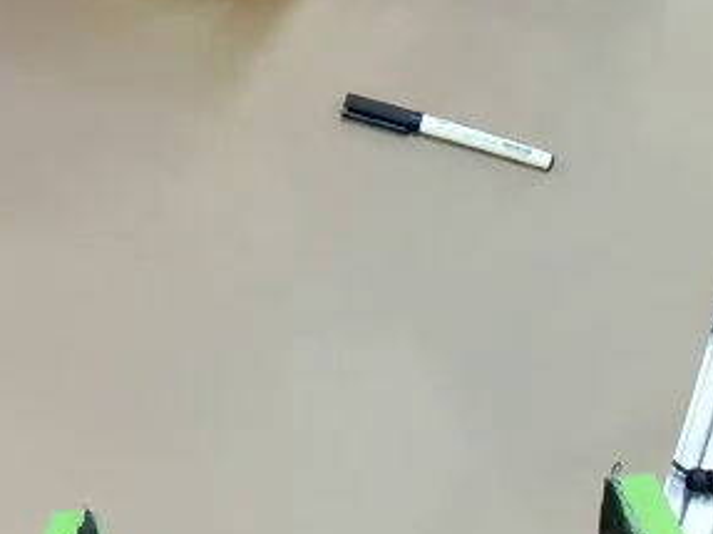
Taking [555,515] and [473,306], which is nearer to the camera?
[555,515]

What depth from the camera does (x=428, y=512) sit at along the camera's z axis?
0.467m

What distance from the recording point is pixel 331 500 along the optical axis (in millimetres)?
466

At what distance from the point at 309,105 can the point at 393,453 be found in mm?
227

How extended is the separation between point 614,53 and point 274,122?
0.245 m

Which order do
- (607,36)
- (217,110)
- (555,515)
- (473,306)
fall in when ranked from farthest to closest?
(607,36), (217,110), (473,306), (555,515)

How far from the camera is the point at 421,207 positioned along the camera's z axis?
0.542 m

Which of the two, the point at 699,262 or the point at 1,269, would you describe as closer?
the point at 1,269

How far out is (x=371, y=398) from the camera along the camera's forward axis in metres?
0.491

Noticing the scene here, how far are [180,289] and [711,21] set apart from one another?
1.431 feet

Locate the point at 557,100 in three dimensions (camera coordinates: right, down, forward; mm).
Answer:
(135, -110, 583)

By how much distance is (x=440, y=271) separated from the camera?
525mm

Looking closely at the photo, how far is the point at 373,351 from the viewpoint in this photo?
19.77 inches

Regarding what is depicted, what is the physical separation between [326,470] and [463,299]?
127 millimetres

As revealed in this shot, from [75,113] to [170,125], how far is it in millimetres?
63

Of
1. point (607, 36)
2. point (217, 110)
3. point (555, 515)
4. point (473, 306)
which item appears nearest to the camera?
point (555, 515)

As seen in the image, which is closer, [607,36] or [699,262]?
[699,262]

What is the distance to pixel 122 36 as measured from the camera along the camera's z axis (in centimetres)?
57.9

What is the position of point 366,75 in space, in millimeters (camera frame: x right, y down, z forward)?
(7, -125, 580)

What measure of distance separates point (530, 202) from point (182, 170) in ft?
0.704

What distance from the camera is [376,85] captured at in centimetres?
57.7

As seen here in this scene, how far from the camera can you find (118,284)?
0.507m

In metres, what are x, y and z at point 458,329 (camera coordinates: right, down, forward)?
(0.058, 0.035, 0.512)
